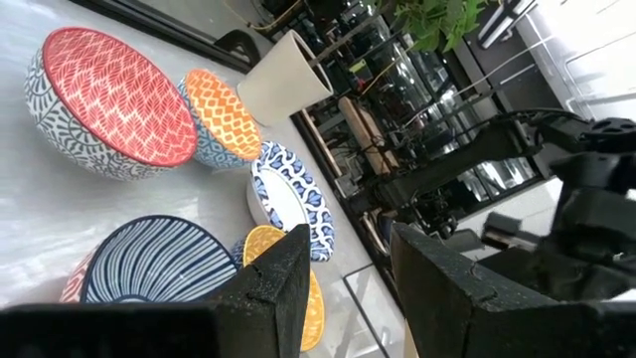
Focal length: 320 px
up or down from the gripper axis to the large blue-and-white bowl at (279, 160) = Down
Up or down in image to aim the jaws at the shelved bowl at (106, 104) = Up
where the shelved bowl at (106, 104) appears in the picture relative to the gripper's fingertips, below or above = Above
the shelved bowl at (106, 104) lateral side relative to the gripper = Left
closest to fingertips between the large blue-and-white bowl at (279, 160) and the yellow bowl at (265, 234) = The yellow bowl
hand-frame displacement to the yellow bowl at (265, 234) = 6.5 centimeters left, 10.0 centimeters down, 18.2 centimeters forward
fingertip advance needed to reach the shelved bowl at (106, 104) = 18.9 centimeters
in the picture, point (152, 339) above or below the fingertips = Below
